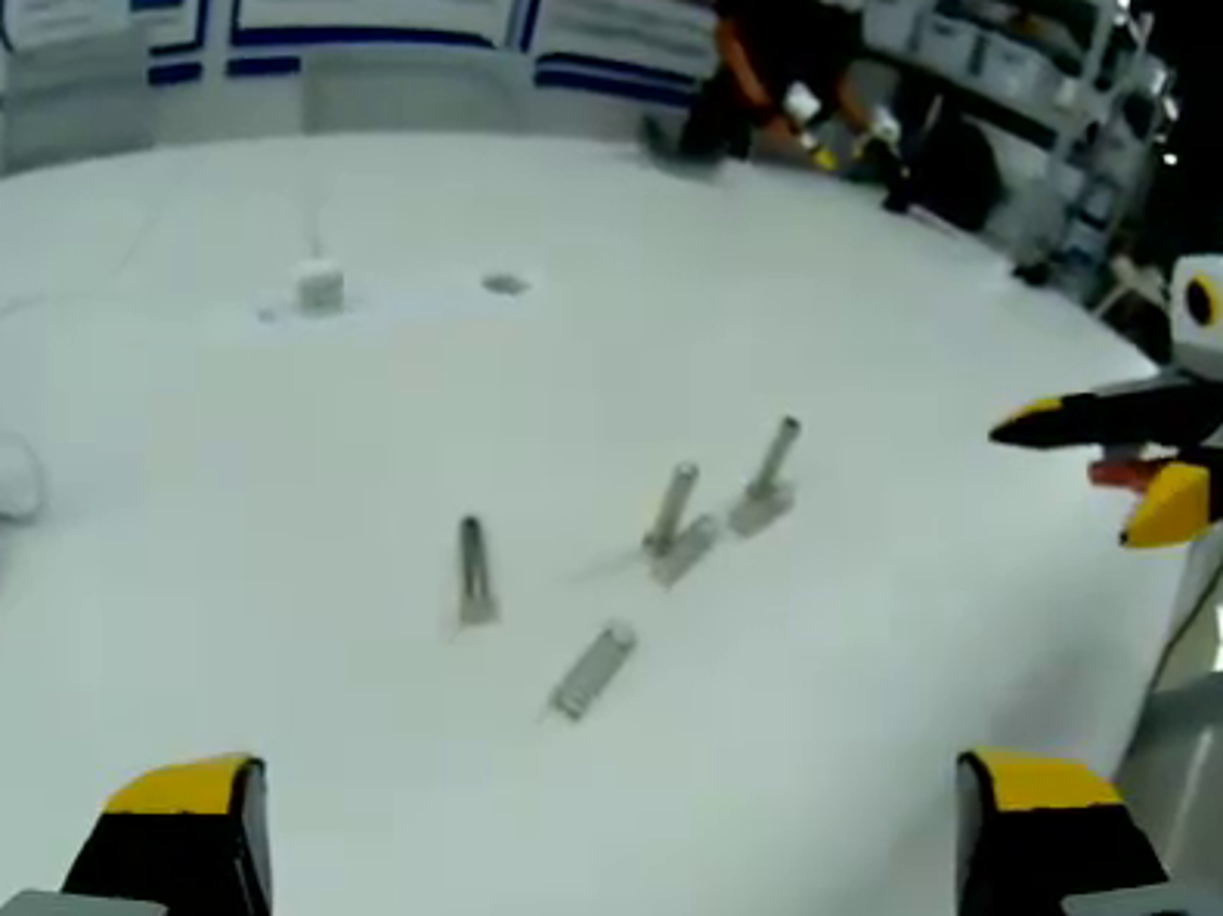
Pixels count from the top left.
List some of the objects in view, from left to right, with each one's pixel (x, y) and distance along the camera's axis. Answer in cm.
- small metal cylinder: [478, 604], 29.6 cm
- small metal cylinder: [599, 663], 28.4 cm
- white storage bin: [945, 44], 200.6 cm
- white storage bin: [1014, 72], 182.3 cm

